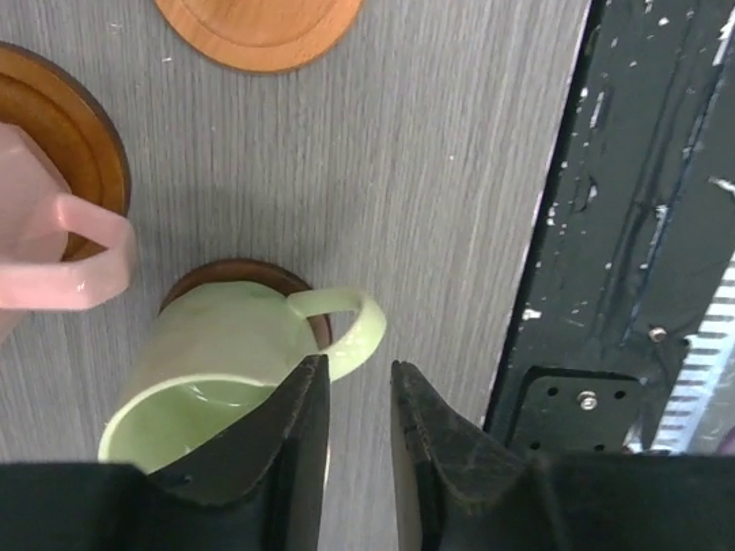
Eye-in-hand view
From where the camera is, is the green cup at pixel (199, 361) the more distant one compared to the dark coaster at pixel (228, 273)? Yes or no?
no
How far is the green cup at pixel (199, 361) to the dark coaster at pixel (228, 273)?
approximately 8.2 centimeters
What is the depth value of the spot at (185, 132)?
approximately 26.2 centimeters
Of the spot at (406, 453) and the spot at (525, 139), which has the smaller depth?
the spot at (406, 453)
